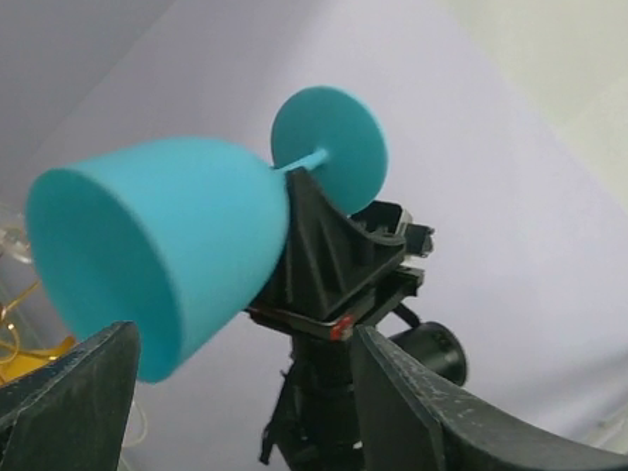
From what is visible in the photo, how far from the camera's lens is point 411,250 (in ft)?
1.311

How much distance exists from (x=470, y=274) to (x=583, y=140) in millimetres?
272

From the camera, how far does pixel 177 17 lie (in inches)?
38.15

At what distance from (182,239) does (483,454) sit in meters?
0.148

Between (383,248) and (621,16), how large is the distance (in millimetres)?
782

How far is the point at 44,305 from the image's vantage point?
3.201ft

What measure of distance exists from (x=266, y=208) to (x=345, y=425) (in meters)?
0.178

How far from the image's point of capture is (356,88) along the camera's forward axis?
92.4 centimetres

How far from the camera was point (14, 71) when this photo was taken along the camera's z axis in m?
0.840

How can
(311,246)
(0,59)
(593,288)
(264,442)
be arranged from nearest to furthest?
(311,246) → (264,442) → (0,59) → (593,288)

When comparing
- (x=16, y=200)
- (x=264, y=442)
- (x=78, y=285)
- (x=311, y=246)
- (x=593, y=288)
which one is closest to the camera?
(x=78, y=285)

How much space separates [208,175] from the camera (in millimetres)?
220

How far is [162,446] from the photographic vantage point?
0.919m

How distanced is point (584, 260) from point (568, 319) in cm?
9.5

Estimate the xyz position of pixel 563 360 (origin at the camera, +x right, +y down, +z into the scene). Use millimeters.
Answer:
(385, 194, 876)

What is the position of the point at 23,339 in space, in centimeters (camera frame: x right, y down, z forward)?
(-49.9, 17.7, 89.7)

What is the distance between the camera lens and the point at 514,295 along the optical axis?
88.7 centimetres

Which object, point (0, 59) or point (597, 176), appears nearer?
point (0, 59)

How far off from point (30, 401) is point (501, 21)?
0.976 m

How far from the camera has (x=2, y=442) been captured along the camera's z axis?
7.3 centimetres

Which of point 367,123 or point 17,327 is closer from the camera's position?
point 367,123

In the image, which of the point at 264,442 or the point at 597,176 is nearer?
the point at 264,442

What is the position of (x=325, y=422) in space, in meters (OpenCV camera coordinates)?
(0.007, 0.121, 0.352)
